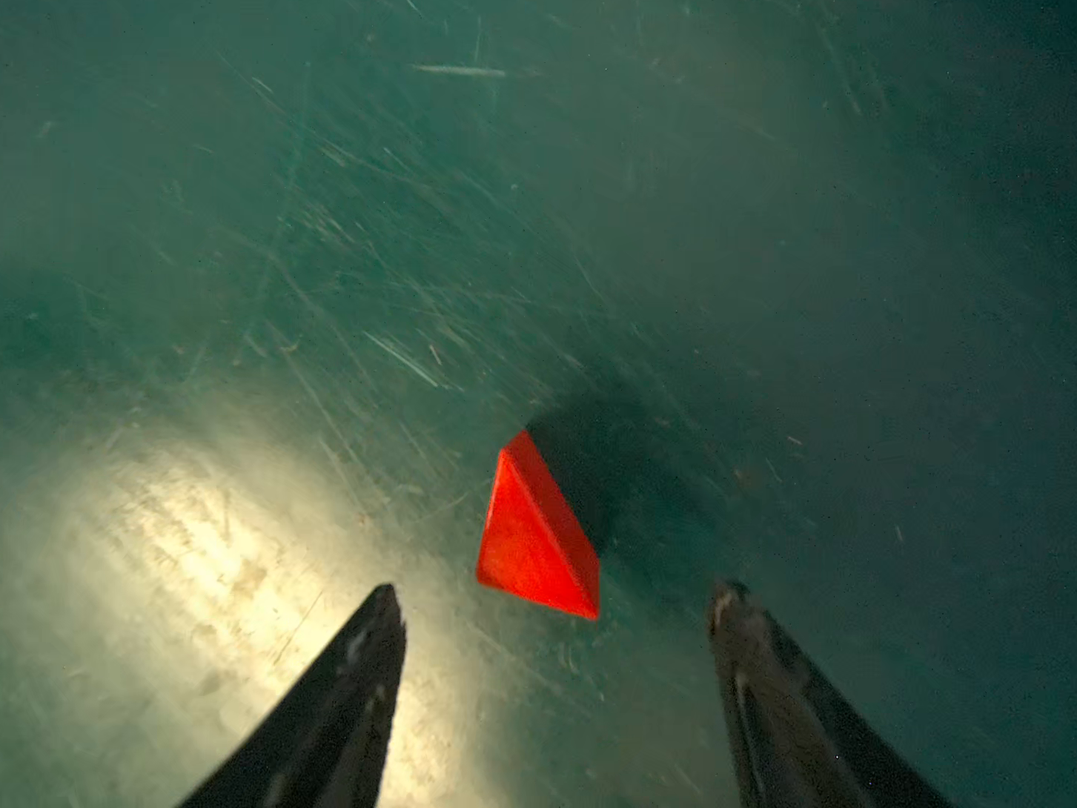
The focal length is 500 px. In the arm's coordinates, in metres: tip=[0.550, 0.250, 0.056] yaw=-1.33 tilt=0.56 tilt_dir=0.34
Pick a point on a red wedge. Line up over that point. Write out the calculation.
Red wedge: pixel (535, 534)
Going straight down, the gripper lands at: (570, 623)
Offset right in the picture ~ -0.007 m
Offset up in the picture ~ 0.016 m
Picture right, in the arm's axes = (cos(yaw), sin(yaw)) = (cos(-1.33), sin(-1.33)) = (0.238, -0.971)
Picture up, in the arm's axes = (-sin(yaw), cos(yaw)) = (0.971, 0.238)
Move = offset right * picture right + offset up * picture up = -0.007 * (0.238, -0.971) + 0.016 * (0.971, 0.238) = (0.014, 0.011) m
Goal = tip + move = (0.550, 0.250) + (0.014, 0.011) = (0.564, 0.261) m
Distance to move = sqrt(0.014**2 + 0.011**2) = 0.018 m
Already lined up (within 0.02 m)? 0.018 < 0.02, so yes
